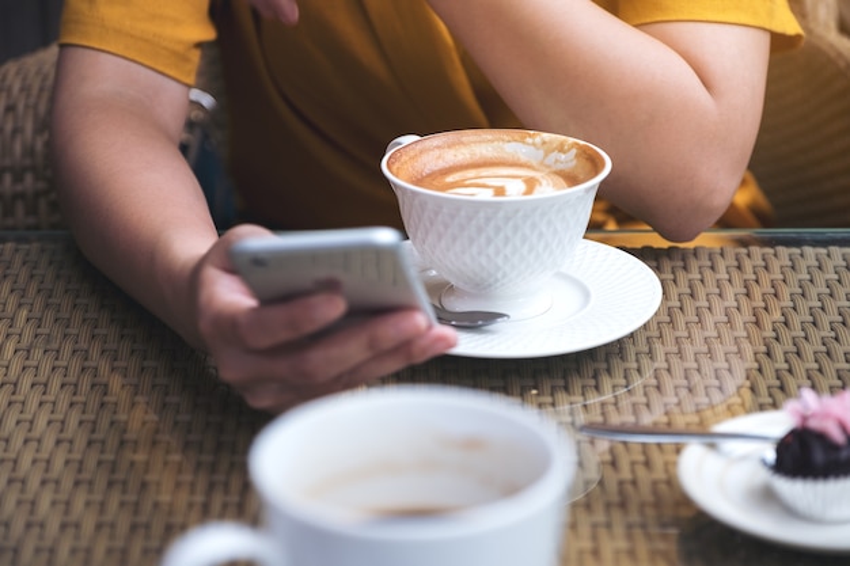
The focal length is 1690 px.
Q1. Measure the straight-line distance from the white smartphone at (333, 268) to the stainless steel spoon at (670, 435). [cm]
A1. 17.6 centimeters or so.

